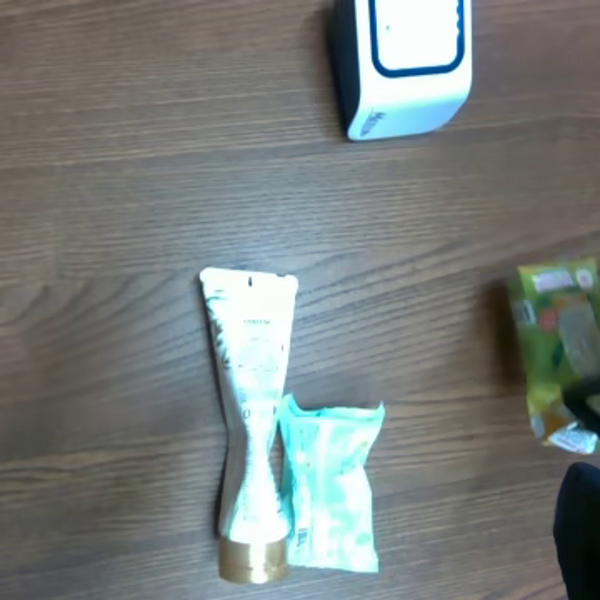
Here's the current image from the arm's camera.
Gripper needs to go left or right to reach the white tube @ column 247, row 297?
left
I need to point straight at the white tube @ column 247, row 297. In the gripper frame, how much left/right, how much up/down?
left by 1.1 cm, down by 9.7 cm
